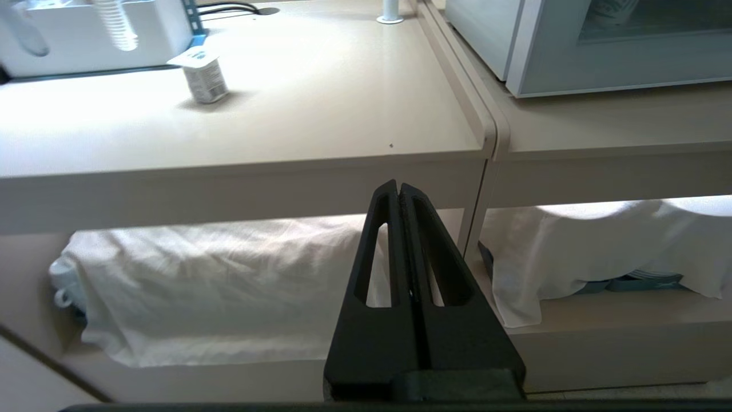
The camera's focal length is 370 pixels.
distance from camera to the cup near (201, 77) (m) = 0.51
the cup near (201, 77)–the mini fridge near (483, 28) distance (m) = 0.45
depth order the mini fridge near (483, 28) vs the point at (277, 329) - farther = point at (277, 329)
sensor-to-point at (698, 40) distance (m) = 0.48
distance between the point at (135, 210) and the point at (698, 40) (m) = 0.76
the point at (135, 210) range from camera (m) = 0.47
